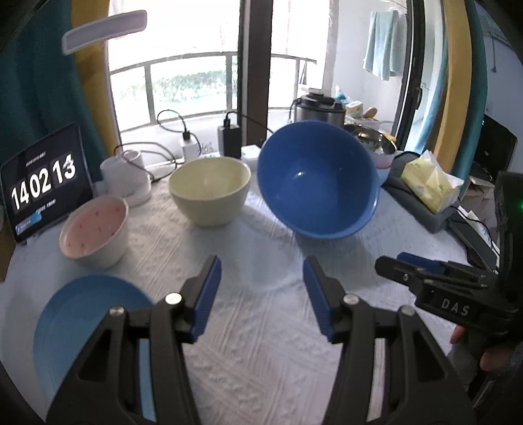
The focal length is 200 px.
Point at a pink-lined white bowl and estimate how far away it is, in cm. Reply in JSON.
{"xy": [94, 232], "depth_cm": 23.3}
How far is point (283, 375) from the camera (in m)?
0.137
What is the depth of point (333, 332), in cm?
6.4
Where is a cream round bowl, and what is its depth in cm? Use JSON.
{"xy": [209, 189], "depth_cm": 32.3}
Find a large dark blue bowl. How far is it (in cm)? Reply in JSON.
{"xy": [318, 186], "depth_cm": 30.5}
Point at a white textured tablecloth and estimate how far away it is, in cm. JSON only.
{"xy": [261, 327], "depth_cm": 17.7}
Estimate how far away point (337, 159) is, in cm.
28.6
